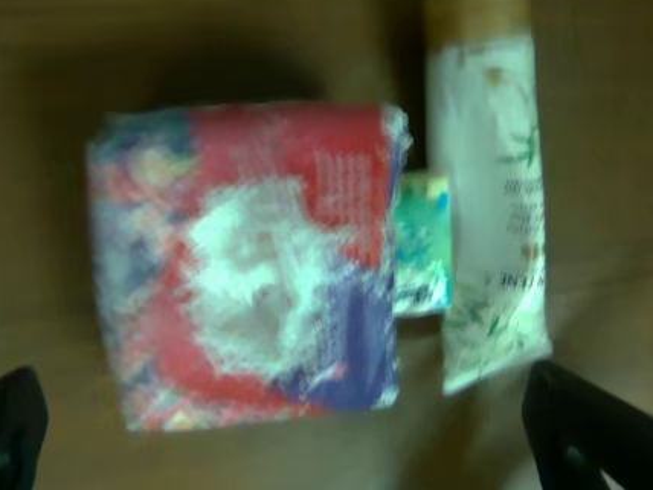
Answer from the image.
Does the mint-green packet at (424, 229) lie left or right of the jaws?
right

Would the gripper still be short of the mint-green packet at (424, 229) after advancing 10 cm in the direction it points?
yep

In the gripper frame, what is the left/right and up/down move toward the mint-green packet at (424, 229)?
right by 7.0 cm, then down by 4.4 cm

